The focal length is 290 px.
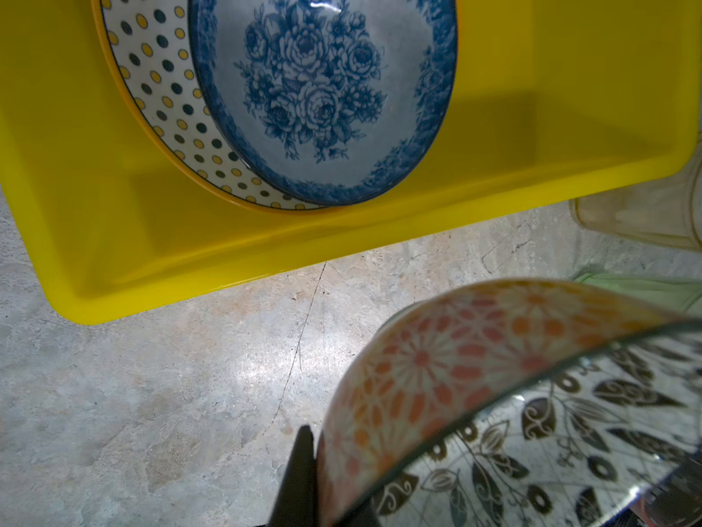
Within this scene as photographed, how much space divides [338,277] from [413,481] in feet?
0.519

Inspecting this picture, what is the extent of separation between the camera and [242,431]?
0.259m

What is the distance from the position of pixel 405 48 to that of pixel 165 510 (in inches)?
15.26

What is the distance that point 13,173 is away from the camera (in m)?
0.113

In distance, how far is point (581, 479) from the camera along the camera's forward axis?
116mm

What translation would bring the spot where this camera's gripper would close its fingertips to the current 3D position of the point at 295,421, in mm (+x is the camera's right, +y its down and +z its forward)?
(-42, 86, 179)

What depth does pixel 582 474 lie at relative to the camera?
0.379ft

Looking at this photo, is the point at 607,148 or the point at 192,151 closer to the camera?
the point at 192,151

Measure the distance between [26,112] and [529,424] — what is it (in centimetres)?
25.5

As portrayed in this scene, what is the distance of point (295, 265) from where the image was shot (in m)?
0.149

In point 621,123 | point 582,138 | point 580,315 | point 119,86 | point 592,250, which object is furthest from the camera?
point 592,250

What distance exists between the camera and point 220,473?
0.260 meters

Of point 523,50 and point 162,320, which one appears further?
point 523,50

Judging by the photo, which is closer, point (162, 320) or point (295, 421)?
point (162, 320)

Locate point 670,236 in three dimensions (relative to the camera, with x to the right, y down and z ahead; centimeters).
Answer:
(22.2, -1.7, 23.6)

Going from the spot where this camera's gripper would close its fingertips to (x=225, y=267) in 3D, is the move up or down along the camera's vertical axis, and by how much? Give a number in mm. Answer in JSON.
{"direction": "up", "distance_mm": 51}

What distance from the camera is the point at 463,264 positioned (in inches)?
11.35

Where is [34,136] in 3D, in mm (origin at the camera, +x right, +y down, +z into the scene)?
(-147, -55, 122)

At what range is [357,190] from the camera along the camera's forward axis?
0.149m

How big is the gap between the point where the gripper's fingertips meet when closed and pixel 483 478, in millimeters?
80

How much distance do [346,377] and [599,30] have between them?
0.277m

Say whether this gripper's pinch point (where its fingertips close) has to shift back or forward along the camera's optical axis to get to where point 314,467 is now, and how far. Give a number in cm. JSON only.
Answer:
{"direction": "back", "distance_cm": 1.9}

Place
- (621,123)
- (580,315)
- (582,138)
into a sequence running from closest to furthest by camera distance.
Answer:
1. (580,315)
2. (621,123)
3. (582,138)

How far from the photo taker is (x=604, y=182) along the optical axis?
0.189 meters

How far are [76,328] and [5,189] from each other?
0.469ft

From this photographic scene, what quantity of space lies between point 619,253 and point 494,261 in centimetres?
13.9

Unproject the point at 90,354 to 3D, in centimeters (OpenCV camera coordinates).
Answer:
(-21.2, 6.9, 21.6)
